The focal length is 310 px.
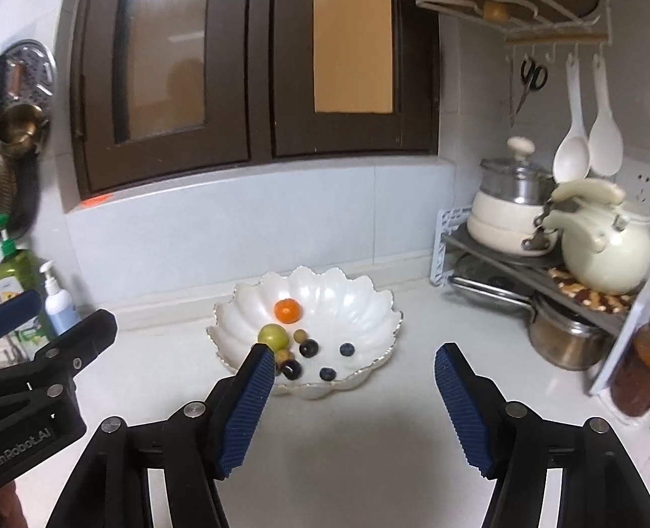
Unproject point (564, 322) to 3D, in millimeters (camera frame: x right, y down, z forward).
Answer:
(338, 85, 339)

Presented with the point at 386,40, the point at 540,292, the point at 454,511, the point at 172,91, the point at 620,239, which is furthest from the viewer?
the point at 386,40

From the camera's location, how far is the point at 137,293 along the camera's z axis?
1.701 ft

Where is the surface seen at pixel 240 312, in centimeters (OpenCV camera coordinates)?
(-14.3, 8.1, 50.6)

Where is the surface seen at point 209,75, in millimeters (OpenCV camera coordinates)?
(-216, -336, 456)

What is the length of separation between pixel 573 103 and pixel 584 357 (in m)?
0.402

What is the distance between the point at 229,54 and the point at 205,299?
0.454 metres

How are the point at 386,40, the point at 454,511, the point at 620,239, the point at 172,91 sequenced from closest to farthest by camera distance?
the point at 454,511
the point at 620,239
the point at 172,91
the point at 386,40

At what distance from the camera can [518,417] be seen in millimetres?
64

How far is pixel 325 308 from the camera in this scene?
0.550 m

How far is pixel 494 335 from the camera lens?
0.468 meters

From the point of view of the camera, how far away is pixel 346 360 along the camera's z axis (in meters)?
0.438

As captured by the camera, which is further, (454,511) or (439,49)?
(439,49)

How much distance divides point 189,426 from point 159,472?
1.096 feet

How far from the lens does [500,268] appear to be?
0.435m

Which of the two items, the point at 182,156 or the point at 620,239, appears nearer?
the point at 620,239

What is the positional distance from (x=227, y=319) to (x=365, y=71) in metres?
0.537

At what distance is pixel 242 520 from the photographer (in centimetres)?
22.9

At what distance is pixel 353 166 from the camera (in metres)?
0.541

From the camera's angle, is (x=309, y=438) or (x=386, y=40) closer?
(x=309, y=438)

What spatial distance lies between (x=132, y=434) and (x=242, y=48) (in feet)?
1.930

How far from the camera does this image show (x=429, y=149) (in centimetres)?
62.7

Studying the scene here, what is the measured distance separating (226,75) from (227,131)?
0.107 m
